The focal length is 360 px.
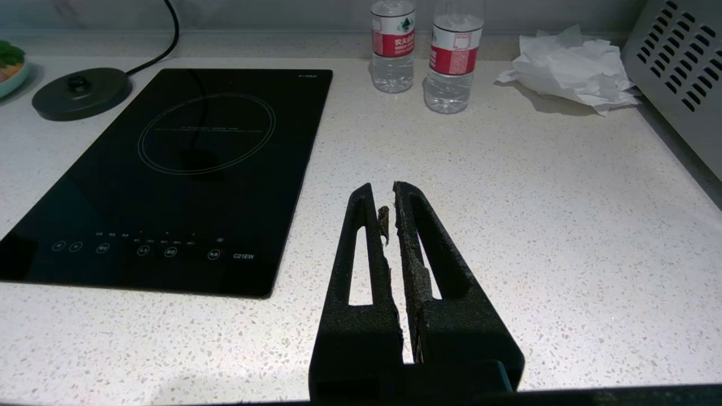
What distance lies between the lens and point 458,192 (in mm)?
406

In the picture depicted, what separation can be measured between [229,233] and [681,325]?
0.415 meters

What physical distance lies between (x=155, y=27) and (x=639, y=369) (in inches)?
31.72

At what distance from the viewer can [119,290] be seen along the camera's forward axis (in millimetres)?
338

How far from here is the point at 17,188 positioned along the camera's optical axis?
0.433 m

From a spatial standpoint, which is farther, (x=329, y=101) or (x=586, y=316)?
(x=329, y=101)

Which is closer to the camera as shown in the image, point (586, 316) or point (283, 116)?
point (586, 316)

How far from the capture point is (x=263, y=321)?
0.313 meters

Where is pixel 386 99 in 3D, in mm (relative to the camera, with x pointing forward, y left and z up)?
(537, -37, 162)

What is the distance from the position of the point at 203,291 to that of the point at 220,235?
63 millimetres

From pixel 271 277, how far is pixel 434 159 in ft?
0.777

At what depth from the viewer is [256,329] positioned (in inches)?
12.11

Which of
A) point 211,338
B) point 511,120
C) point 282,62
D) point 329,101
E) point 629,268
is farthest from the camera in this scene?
point 282,62

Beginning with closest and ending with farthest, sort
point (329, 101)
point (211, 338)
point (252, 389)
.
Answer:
point (252, 389) < point (211, 338) < point (329, 101)

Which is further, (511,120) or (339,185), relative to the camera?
(511,120)

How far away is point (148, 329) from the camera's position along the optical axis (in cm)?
31.1

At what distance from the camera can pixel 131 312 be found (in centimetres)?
32.2

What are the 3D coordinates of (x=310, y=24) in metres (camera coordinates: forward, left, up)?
(0.612, 0.086, 0.312)

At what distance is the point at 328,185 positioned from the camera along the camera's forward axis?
420 mm

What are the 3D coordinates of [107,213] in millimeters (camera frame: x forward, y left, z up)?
(399, 279, -5)

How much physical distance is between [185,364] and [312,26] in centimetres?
54.4

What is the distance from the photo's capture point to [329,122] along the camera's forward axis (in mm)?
504

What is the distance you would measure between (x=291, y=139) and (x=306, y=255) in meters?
0.184
